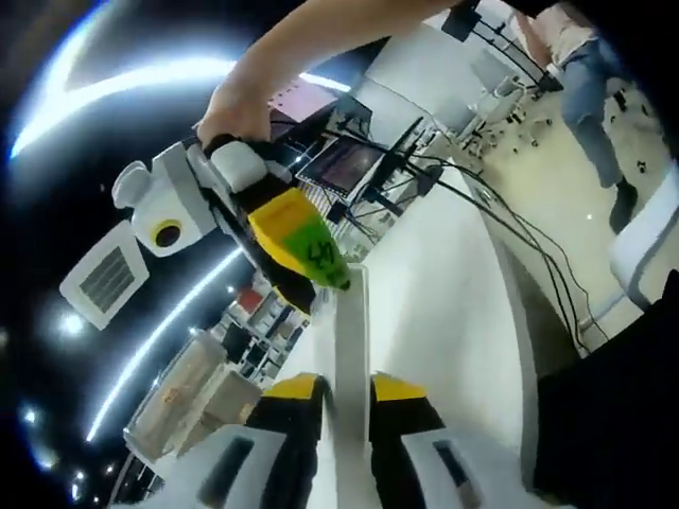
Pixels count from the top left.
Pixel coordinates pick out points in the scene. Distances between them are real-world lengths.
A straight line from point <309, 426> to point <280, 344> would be 5.41 m long.
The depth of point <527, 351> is 0.08 m.
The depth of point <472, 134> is 2.58 m.
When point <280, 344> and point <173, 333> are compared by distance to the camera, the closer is point <173, 333>.
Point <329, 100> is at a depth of 0.82 m.
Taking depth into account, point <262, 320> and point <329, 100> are 5.14 m apart.
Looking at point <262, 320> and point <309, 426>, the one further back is point <262, 320>.
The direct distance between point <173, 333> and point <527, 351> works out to 4.96 m.
